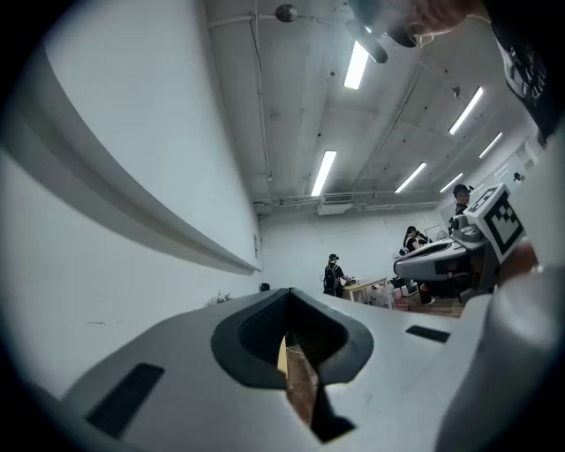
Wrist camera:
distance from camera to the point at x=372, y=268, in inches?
136.1

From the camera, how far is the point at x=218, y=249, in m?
1.148

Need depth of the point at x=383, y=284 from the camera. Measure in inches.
107.6

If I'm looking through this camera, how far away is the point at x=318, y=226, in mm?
3956

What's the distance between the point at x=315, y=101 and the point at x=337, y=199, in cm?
245.2

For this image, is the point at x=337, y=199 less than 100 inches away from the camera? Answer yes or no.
No.

